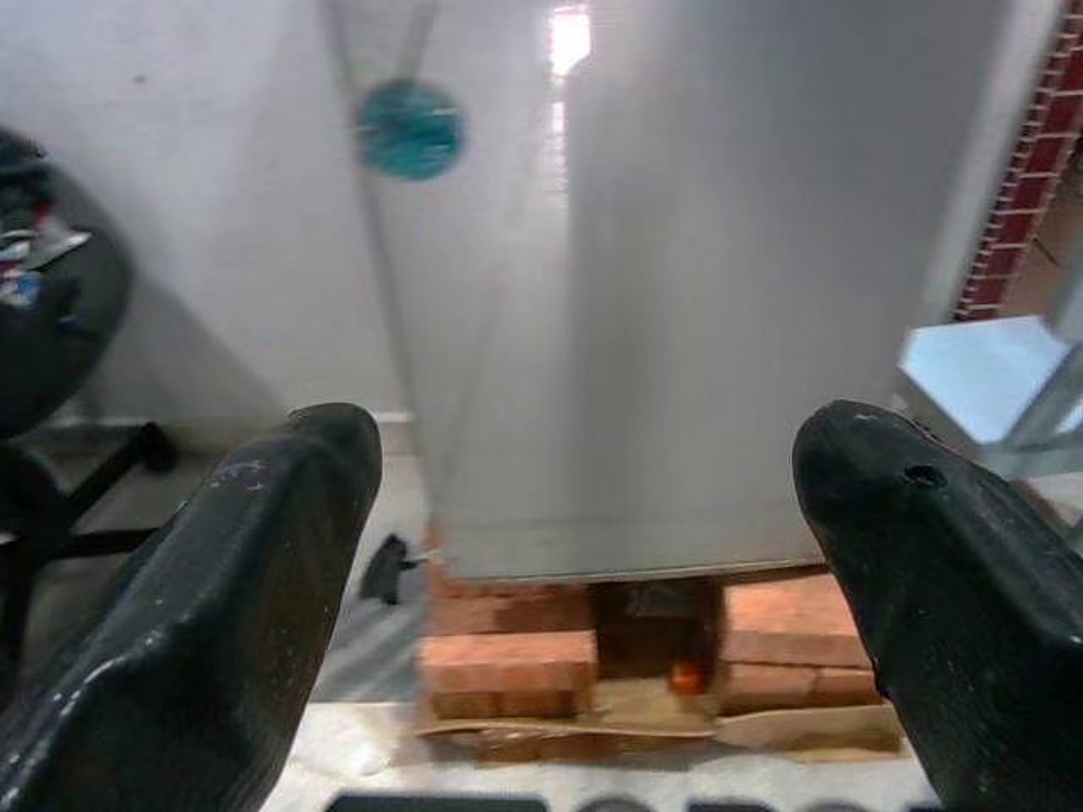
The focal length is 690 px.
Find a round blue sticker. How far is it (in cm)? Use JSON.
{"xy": [408, 119], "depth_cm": 46.1}
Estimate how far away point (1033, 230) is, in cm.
92.8
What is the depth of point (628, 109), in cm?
46.2
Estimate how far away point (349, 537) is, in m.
0.089
